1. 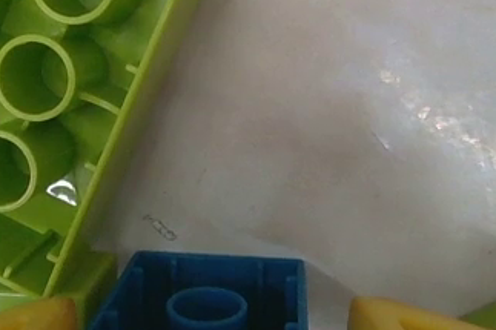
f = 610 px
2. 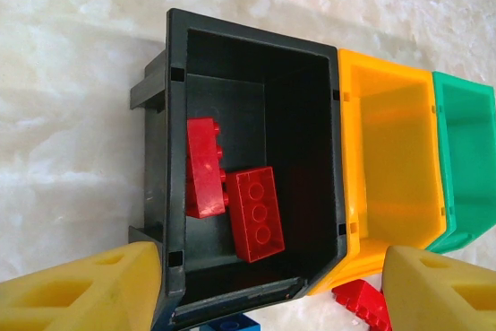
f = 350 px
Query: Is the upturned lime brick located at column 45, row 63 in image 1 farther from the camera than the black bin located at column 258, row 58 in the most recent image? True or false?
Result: false
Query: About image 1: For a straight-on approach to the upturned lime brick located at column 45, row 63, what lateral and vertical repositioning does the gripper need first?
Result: left 2.9 centimetres, up 3.3 centimetres
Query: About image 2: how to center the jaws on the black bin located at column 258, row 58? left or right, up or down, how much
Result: left 0.9 centimetres, up 1.3 centimetres
